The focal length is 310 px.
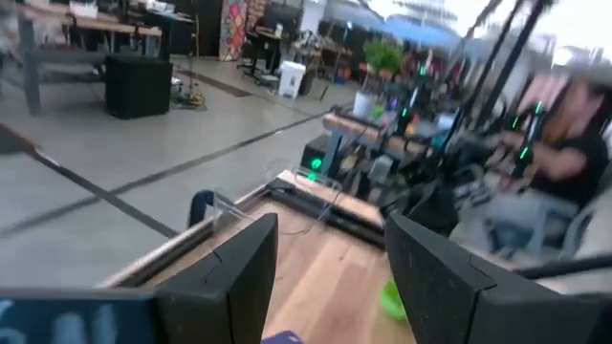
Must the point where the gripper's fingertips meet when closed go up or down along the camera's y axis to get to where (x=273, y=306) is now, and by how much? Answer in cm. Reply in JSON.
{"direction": "down", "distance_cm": 18.3}

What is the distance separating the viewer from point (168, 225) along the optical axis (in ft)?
6.186

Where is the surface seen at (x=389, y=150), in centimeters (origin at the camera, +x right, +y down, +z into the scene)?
(43.4, -12.8, 165.0)

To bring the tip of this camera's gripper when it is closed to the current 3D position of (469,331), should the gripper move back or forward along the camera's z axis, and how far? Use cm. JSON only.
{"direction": "back", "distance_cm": 4.8}

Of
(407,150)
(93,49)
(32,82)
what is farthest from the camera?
(93,49)

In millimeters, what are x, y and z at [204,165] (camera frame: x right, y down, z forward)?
(-898, -76, 2674)

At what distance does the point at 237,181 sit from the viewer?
2594mm

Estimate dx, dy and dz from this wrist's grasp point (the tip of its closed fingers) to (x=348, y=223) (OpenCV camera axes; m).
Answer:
(0.084, 0.094, 0.612)

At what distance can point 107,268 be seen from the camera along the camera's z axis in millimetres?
1473

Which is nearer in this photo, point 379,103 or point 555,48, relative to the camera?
point 379,103

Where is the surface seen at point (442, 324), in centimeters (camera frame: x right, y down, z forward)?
(3.1, 3.5, 7.1)

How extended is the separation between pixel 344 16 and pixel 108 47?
332.1 centimetres

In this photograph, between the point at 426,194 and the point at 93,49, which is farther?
the point at 93,49

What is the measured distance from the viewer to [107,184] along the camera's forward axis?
2066 millimetres

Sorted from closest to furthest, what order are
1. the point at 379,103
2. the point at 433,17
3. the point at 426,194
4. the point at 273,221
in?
the point at 273,221 → the point at 426,194 → the point at 379,103 → the point at 433,17

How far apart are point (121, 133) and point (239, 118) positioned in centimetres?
154.6

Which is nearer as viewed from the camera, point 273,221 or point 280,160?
point 273,221

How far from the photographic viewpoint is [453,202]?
1.480 feet

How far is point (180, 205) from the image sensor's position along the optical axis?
208.6 cm

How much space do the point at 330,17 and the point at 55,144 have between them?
162.01 inches

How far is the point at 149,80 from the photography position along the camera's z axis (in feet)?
10.385

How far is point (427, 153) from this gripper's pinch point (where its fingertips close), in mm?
433

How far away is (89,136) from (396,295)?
292.1 cm

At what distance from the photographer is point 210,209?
24.67 inches

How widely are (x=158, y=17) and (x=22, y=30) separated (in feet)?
4.159

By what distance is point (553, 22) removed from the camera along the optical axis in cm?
336.5

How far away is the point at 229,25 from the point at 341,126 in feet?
15.030
